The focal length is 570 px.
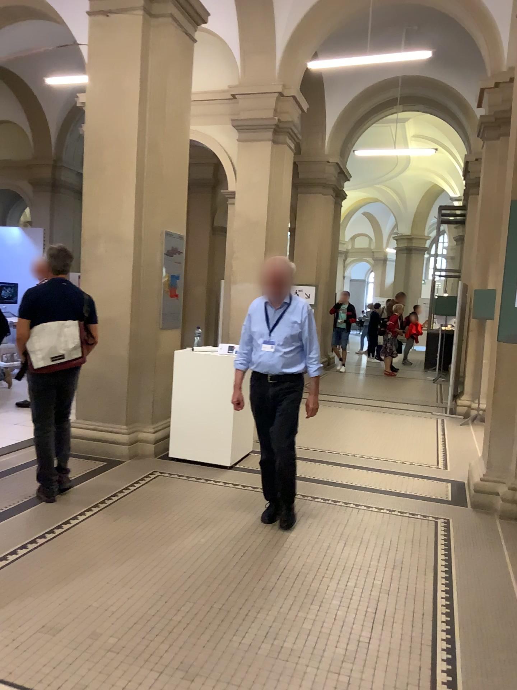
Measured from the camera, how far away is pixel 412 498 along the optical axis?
4.50m

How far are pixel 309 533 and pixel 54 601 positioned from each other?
5.34 feet

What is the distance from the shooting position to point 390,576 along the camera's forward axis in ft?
10.4

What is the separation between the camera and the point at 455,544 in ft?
12.1

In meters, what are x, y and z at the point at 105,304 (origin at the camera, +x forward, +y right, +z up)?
(4.93, -1.33, 0.33)

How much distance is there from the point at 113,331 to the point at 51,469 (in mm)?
1338

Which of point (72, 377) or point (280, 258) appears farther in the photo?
point (72, 377)

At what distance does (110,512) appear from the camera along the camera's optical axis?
153 inches

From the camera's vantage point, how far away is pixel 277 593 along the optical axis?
2.93 meters

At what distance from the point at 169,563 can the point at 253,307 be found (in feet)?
5.61

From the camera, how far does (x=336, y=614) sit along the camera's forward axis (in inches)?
109

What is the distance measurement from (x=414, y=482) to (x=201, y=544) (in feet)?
6.99

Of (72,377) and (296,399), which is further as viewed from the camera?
(72,377)

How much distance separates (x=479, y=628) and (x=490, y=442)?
6.87 ft

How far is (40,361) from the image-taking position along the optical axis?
387 centimetres

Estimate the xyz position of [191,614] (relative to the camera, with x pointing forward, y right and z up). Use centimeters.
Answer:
(268, -32, -127)

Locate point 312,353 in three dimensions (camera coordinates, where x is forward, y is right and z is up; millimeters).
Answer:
(3895, 358, -69)

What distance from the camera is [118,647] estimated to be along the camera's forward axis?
2404 mm

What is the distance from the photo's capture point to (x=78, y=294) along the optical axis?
4.02 m

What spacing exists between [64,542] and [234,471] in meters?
1.77
